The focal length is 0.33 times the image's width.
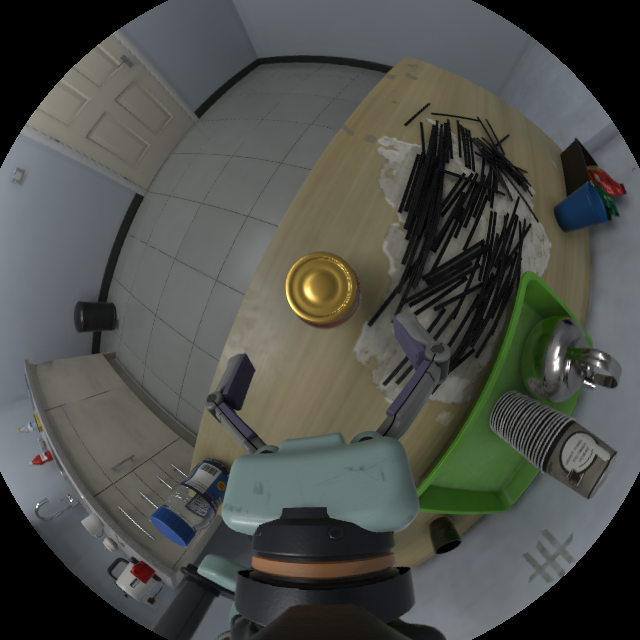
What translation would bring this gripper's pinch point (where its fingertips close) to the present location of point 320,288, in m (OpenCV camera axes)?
(0.001, -0.040, 0.036)

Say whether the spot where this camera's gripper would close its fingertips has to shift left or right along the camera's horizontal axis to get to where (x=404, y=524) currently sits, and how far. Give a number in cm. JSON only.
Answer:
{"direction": "right", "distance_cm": 2.0}

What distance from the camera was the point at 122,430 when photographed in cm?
71.3

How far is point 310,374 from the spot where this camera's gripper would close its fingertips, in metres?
0.15

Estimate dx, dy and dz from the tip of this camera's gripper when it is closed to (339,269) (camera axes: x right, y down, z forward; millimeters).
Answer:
(16, -55, 35)

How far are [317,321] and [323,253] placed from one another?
54 millimetres

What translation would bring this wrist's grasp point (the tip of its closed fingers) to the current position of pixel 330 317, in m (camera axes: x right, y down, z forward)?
(0.009, -0.017, 0.035)

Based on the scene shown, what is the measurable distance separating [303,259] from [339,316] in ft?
0.18

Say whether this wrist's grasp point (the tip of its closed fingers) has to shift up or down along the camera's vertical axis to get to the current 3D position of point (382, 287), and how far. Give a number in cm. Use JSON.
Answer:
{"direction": "up", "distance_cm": 5.5}

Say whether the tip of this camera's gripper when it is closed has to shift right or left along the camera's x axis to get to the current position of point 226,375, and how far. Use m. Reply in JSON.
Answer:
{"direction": "left", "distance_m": 0.053}

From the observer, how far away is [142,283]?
1.16 metres

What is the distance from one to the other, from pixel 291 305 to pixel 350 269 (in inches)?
2.13

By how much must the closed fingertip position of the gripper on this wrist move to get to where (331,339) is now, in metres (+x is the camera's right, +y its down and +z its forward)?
(0.015, 0.009, 0.135)

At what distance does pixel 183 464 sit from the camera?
808mm

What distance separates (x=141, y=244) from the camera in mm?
1168

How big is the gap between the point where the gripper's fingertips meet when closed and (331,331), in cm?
13.5

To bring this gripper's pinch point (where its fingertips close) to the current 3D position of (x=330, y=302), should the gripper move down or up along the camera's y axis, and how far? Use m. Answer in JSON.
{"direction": "up", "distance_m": 0.029}

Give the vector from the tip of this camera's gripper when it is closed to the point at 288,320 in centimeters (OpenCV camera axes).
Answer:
(-3.9, -1.4, 14.1)

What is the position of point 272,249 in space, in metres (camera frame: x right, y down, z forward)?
(-0.064, -0.094, 0.270)

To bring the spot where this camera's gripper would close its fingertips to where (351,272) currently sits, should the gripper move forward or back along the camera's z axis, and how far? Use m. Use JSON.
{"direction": "forward", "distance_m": 0.032}
